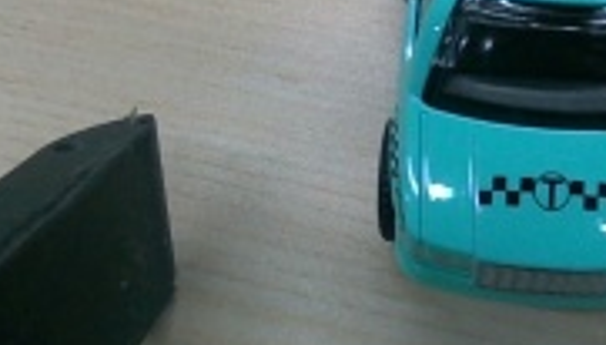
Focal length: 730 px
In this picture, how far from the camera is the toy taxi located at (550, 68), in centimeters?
7.6 centimeters
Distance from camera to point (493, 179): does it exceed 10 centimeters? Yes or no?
no
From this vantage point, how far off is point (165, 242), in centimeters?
8.7 centimeters
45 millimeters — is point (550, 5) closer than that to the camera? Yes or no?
no
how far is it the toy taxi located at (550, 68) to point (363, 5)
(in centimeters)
4.7 centimeters
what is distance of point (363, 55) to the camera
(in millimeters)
114 millimeters
